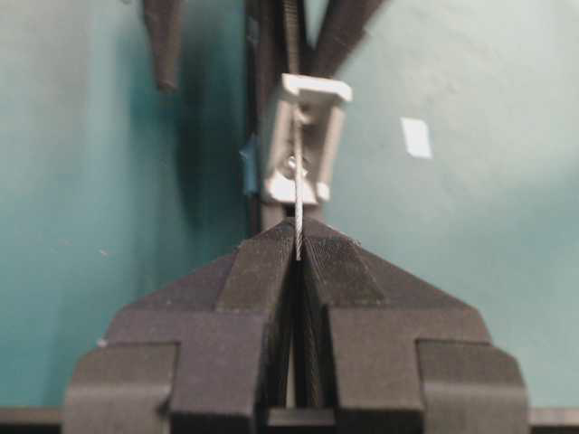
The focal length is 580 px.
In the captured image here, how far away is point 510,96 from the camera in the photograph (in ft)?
0.882

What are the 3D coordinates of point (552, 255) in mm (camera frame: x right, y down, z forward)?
(113, 17, 238)

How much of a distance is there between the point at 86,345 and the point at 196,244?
6.8 cm

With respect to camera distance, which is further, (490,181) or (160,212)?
(490,181)

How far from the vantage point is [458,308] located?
68 millimetres

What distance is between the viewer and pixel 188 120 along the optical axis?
0.217 metres

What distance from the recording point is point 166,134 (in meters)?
0.212

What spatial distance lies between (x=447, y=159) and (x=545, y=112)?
66 millimetres

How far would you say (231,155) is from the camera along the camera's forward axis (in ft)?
0.707

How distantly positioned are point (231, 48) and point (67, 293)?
0.153m

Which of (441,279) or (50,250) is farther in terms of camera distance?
(50,250)

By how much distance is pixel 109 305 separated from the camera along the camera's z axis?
127mm

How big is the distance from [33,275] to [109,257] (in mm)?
59

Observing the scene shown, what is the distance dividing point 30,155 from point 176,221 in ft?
0.177

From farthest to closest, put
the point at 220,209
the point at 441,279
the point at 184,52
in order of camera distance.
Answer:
1. the point at 184,52
2. the point at 220,209
3. the point at 441,279

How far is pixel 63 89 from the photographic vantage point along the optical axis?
20.8cm

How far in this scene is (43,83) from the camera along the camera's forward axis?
0.206 m

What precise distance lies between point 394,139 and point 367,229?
0.147 feet

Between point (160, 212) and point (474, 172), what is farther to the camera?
point (474, 172)

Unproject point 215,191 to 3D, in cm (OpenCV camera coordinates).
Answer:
(-2.3, -0.8, 20.8)

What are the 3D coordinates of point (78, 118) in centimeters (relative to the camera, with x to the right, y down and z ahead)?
(-7.2, -3.4, 20.4)

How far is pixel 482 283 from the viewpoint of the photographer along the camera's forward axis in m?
0.109

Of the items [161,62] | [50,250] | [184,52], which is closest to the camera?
[161,62]
